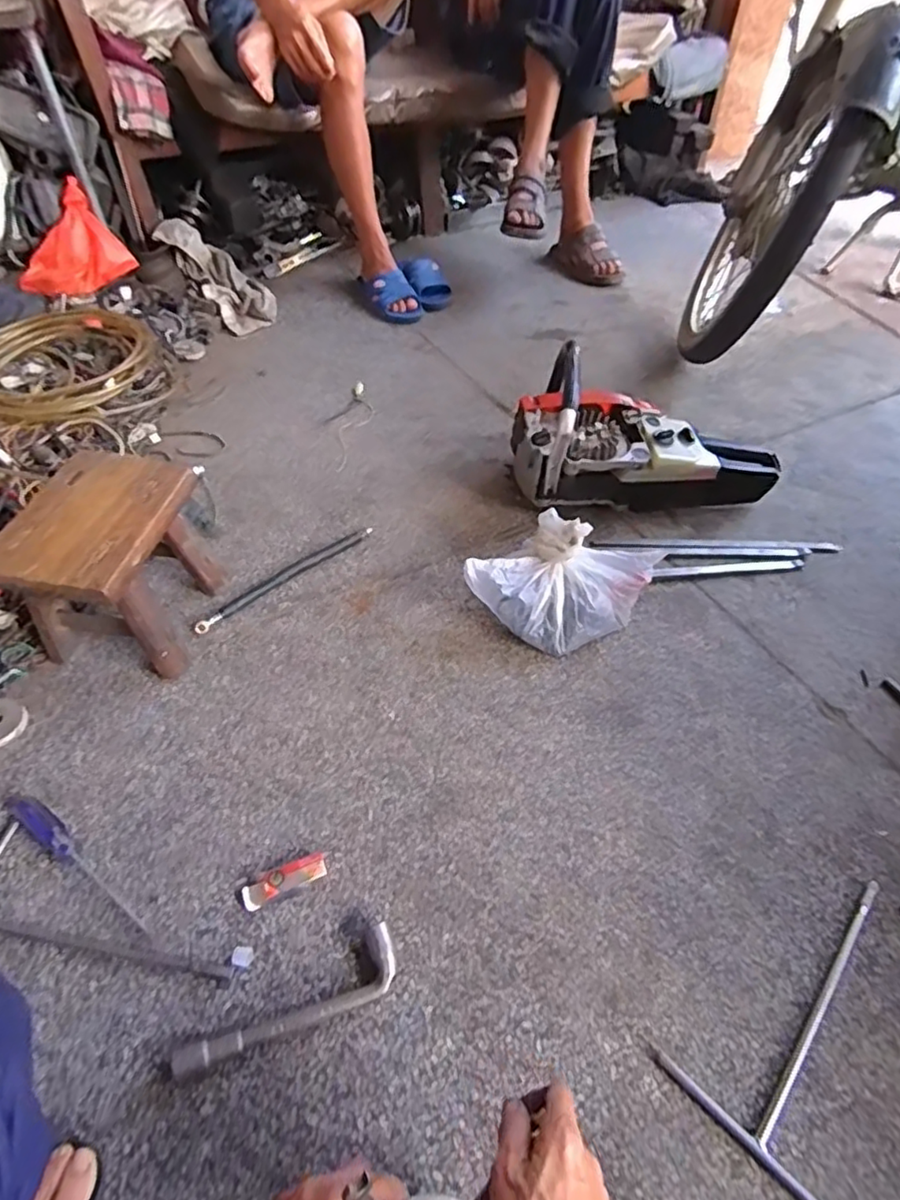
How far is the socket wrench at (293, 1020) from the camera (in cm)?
57.3
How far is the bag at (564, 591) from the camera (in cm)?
86.6
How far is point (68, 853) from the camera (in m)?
0.655
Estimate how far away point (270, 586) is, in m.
0.924
